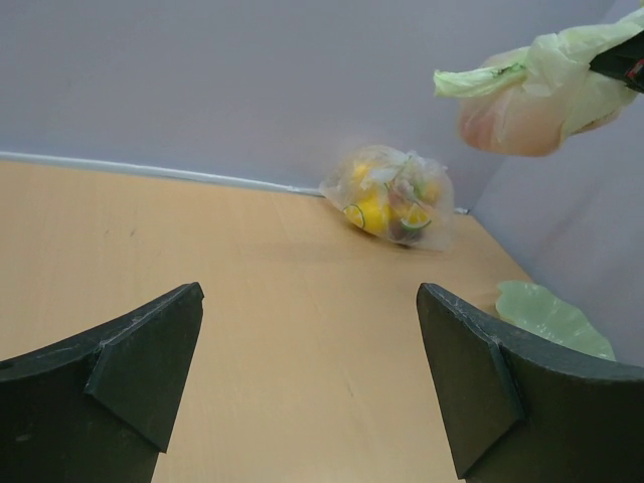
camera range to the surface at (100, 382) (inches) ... 3
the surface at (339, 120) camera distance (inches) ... 31
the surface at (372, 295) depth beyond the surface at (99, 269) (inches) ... 6
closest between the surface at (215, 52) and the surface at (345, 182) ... surface at (215, 52)
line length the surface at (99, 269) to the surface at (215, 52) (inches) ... 15
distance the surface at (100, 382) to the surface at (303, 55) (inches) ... 27
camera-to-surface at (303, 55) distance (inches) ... 27
